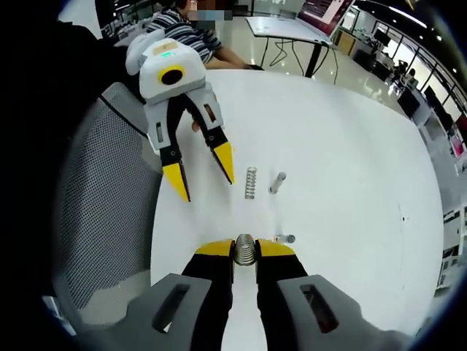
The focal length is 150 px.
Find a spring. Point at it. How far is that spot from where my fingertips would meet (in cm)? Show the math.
Where the fingertips would meet: pixel (243, 243), depth ≈ 12.5 cm
Spring: pixel (250, 186), depth ≈ 25.7 cm
Ahead = object depth - fingertip depth = 25.7 - 12.5 = 13.2 cm
Right of the fingertips ≈ 1.5 cm
Down from the fingertips ≈ -4.0 cm
Total distance = sqrt(ahead^2 + right^2 + down^2) = sqrt(13.2^2 + 1.5^2 + (-4.0)^2) = 13.9 cm
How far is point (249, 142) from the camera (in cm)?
29.8
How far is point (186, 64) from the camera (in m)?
0.113
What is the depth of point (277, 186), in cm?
23.0
